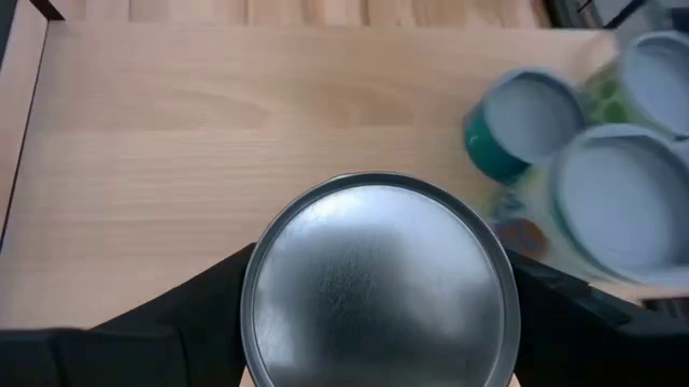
The shiny-topped can @ (377, 284) sits 8.1 cm from the camera.
A string stretched from the spot at pixel (249, 39) to the shiny-topped can @ (377, 284) would measure 22.2 cm.
Taking depth into account, the spot at pixel (90, 238) and the spot at pixel (191, 214) are 5.5 cm apart.
From the camera's viewpoint, the farther of the spot at pixel (249, 39) and the spot at pixel (403, 270) is the spot at pixel (249, 39).
Measured from the camera, the farther of the spot at pixel (354, 192) and the spot at pixel (191, 214) is the spot at pixel (191, 214).
The 3D distance between the spot at pixel (403, 270) and the spot at pixel (496, 181) comes to 17.5 cm.
